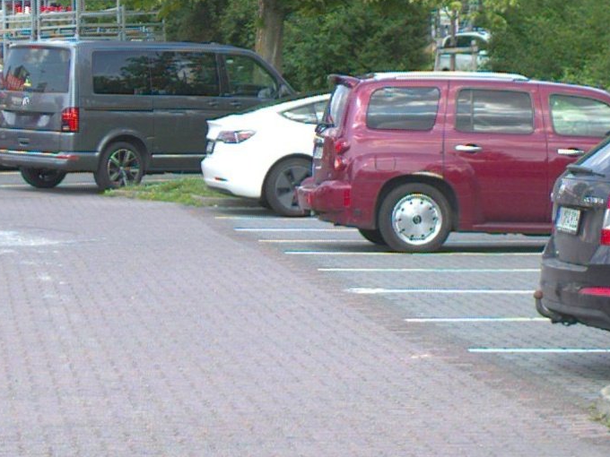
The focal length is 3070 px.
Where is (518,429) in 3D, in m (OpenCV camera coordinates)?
(0.95, 0.88, 13.75)

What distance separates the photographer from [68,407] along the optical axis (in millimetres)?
14489

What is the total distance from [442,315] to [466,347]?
93.0 inches

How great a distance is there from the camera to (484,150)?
26.9 m

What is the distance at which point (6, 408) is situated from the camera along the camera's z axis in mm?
14442

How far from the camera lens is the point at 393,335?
18.7 meters

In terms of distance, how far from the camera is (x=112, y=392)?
15.1 metres

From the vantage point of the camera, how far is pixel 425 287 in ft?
74.7

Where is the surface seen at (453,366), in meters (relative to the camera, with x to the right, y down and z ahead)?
(0.79, 0.73, 16.55)

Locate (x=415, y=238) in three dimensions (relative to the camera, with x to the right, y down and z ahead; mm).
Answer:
(961, 90, 26770)

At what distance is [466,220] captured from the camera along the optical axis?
26.8 meters

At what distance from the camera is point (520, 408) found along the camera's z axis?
1455cm

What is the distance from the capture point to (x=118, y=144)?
3900cm

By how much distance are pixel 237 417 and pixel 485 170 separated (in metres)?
13.0

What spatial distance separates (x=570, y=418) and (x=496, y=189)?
42.0ft
